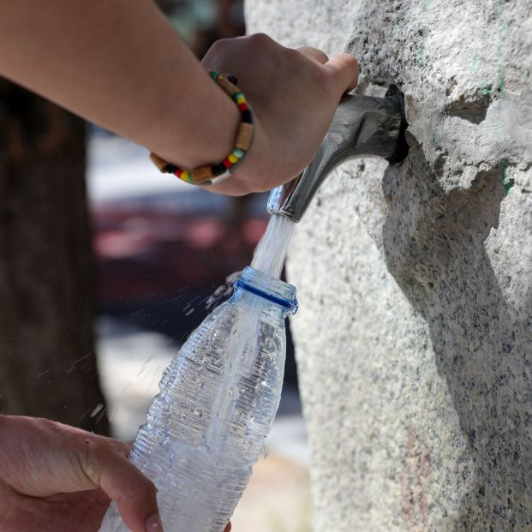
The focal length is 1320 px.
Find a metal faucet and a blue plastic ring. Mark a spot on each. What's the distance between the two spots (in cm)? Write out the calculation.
Metal faucet: pixel (347, 144), depth ≈ 67.8 cm
Blue plastic ring: pixel (266, 295), depth ≈ 66.2 cm
Gap across the image ≈ 8.8 cm
Depth gap = 67.8 - 66.2 = 1.6 cm
Total distance = √(gap across the image² + depth gap²) = √(8.8² + 1.6²) = 8.9 cm
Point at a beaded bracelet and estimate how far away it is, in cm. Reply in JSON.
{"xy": [236, 152], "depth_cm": 58.7}
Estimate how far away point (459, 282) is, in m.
0.67
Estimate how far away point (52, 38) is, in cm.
52.2
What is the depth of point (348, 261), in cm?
81.5
